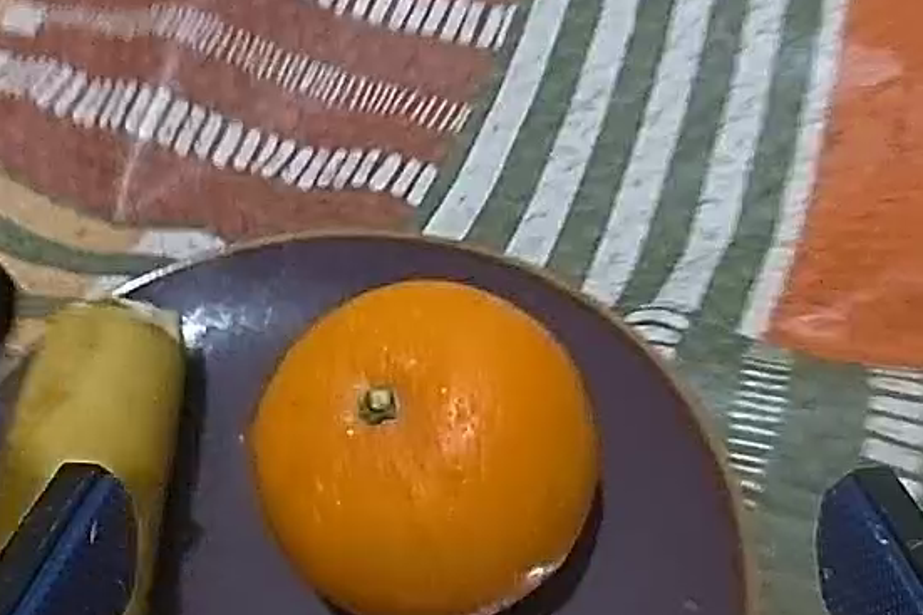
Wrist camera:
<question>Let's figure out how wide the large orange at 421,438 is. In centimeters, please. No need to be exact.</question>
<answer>6 centimeters</answer>
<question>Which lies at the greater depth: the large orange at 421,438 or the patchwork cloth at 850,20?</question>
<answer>The patchwork cloth</answer>
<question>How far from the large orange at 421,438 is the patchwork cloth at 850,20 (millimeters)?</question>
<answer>216 millimeters</answer>
